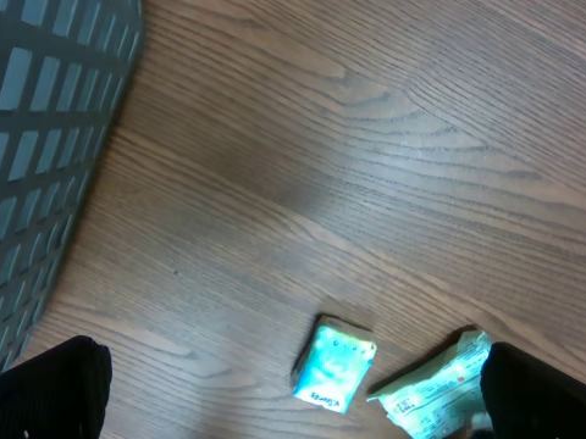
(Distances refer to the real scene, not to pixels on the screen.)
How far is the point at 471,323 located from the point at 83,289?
354mm

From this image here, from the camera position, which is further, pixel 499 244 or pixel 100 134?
pixel 499 244

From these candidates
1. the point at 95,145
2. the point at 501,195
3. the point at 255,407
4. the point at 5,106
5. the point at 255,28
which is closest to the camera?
the point at 5,106

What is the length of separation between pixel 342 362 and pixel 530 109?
26.1 centimetres

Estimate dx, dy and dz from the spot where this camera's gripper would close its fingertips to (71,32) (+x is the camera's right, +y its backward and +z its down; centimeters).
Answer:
(-10.5, -9.2, -12.3)

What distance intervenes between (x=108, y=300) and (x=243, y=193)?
6.30 inches

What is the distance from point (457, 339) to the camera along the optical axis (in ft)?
1.190

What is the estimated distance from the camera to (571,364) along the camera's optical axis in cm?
36.8

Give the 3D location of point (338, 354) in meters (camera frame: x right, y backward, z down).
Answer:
(0.039, -0.336, 0.115)

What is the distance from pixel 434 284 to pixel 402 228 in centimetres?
6.0

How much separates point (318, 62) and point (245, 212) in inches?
5.32

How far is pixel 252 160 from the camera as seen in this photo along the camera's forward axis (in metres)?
0.330

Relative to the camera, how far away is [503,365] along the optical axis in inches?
3.44

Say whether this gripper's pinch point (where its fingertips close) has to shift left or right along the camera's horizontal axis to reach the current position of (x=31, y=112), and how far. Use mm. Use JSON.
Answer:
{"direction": "left", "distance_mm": 120}

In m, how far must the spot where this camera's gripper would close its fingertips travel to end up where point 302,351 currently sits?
0.287

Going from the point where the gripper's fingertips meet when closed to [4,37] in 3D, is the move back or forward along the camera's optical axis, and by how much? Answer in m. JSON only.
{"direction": "forward", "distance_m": 0.050}

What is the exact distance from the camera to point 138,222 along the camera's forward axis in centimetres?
34.2

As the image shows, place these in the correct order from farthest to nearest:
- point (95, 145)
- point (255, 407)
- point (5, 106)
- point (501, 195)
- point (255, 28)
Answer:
point (255, 407)
point (501, 195)
point (255, 28)
point (95, 145)
point (5, 106)

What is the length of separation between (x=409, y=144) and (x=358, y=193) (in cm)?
5.8

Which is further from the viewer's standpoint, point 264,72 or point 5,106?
point 264,72

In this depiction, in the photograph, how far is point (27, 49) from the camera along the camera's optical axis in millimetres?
160

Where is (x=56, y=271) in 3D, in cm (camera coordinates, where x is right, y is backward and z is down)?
(-19.8, -33.0, 4.4)

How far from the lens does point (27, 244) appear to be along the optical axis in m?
0.242

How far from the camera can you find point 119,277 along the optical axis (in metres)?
0.353

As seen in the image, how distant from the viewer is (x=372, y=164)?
12.97 inches

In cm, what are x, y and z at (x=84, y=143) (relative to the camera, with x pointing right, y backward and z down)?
(-13.7, -26.0, -5.0)
